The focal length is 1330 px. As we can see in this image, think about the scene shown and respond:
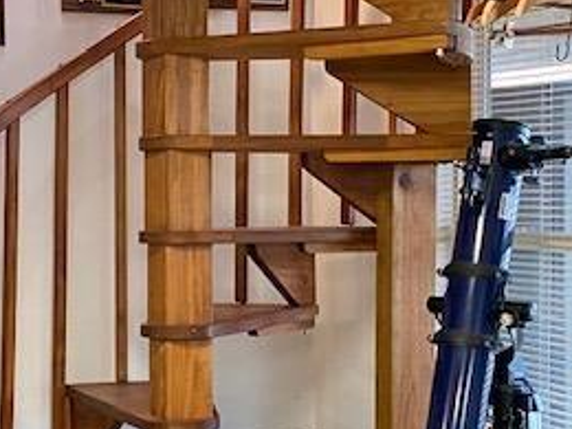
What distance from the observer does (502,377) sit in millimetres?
3068

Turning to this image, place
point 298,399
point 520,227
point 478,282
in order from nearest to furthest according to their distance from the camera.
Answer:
point 478,282, point 520,227, point 298,399

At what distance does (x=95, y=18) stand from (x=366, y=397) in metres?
1.44

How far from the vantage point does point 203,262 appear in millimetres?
3263

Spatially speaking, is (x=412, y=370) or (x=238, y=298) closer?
(x=412, y=370)

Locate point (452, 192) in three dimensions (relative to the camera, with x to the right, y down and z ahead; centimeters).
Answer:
(48, -6, 394)

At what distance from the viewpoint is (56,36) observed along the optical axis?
4.01 meters

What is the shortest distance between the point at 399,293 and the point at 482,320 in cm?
45

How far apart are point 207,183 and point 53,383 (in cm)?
98

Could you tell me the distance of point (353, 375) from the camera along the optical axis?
4242mm

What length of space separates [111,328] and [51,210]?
42 centimetres

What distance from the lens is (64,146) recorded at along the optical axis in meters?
3.90

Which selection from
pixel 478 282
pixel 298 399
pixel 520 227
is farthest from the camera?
pixel 298 399

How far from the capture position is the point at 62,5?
4009mm

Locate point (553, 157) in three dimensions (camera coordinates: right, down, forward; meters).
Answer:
(0.58, -0.12, 2.96)

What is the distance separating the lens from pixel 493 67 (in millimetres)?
3745

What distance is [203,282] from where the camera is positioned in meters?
3.27

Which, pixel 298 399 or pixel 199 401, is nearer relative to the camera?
pixel 199 401

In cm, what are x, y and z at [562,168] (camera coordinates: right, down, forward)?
(71, -12, 355)

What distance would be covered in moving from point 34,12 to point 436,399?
1780 mm

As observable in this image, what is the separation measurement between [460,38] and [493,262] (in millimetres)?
502

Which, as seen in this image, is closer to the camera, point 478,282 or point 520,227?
point 478,282

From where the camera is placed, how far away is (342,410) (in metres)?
4.30
